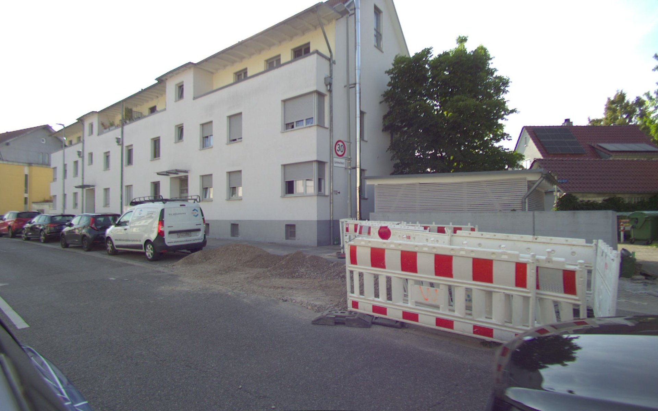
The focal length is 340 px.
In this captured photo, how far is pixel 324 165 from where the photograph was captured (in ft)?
46.3

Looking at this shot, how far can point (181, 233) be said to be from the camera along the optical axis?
34.4ft

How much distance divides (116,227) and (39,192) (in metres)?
42.2

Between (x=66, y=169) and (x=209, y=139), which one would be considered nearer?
(x=209, y=139)

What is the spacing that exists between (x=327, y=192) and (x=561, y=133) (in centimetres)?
2597

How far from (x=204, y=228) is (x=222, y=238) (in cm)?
592

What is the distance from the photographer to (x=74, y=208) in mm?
30702

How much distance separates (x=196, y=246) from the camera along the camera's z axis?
10.8 m

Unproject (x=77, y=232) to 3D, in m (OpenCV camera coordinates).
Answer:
(-9.63, 1.06, 13.38)

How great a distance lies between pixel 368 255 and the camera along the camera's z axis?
30.9 feet

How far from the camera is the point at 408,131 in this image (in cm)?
1711

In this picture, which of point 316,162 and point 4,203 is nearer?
point 316,162

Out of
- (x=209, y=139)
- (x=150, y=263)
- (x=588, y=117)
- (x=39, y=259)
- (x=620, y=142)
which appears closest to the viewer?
(x=150, y=263)

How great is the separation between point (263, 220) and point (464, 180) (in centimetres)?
862

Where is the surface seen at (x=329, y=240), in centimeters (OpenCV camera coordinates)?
(25, 146, 1404)

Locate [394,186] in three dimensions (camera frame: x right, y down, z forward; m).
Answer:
(2.42, -0.61, 11.72)

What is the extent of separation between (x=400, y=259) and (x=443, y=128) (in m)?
8.29

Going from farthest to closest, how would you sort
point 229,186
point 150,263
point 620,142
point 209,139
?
point 620,142 → point 209,139 → point 229,186 → point 150,263

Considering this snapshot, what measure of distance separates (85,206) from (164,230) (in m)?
24.2

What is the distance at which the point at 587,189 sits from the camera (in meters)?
18.8

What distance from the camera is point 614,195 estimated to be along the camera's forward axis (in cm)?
1931

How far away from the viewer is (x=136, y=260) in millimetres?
10828

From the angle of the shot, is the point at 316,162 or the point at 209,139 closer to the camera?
the point at 316,162
